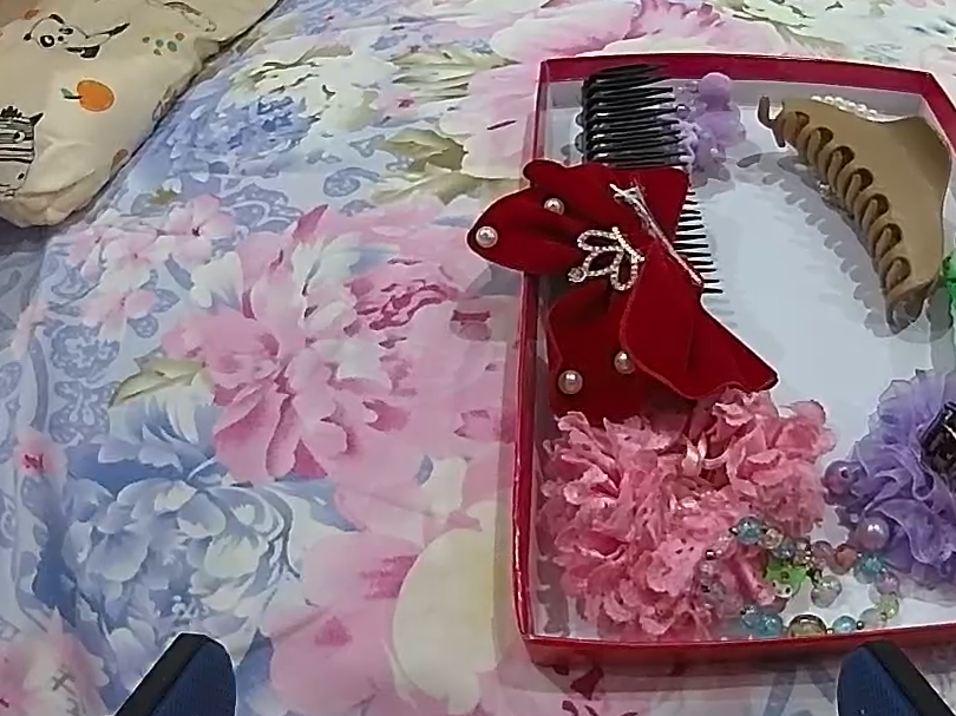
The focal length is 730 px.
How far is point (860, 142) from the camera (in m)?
0.276
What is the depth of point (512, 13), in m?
0.413
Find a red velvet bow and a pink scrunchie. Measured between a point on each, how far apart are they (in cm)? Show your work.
Red velvet bow: pixel (630, 320), depth ≈ 20.9 cm
Pink scrunchie: pixel (666, 497), depth ≈ 20.8 cm
Difference in the image plane ≈ 5.2 cm
Depth difference = 20.9 - 20.8 = 0.1 cm
Distance = √(difference in the image plane² + depth difference²) = √(5.2² + 0.1²) = 5.2 cm
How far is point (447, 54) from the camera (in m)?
0.394
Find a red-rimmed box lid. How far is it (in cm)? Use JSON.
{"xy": [819, 635], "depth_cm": 18.6}
